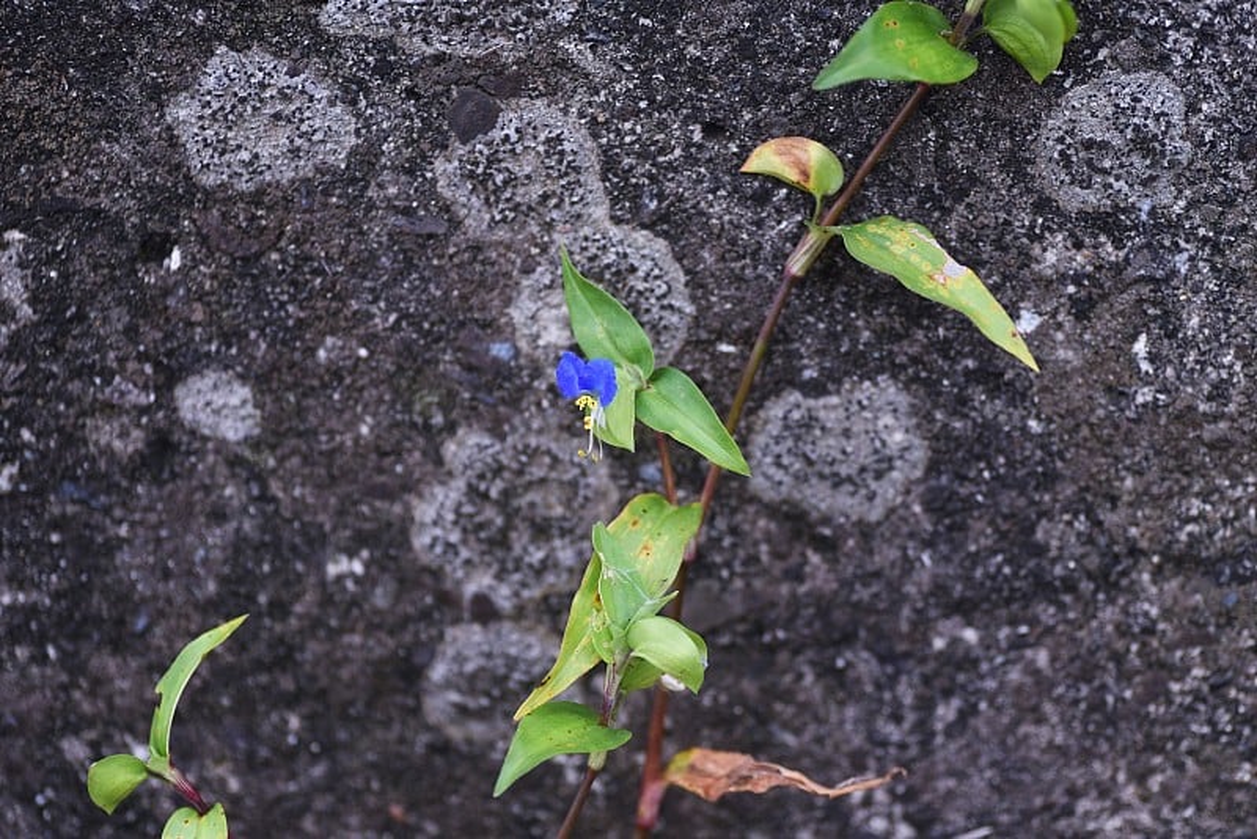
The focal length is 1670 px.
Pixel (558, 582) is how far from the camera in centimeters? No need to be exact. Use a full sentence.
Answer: The depth of pixel (558, 582) is 41 cm.
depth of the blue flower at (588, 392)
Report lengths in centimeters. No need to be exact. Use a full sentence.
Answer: The depth of the blue flower at (588, 392) is 36 cm.
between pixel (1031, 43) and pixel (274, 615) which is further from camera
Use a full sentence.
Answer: Between pixel (1031, 43) and pixel (274, 615), the one lying at greater depth is pixel (274, 615).
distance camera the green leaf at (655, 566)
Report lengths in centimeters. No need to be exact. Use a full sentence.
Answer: The green leaf at (655, 566) has a depth from the camera of 37 cm.
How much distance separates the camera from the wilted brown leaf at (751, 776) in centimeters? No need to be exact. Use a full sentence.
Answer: The depth of the wilted brown leaf at (751, 776) is 39 cm.
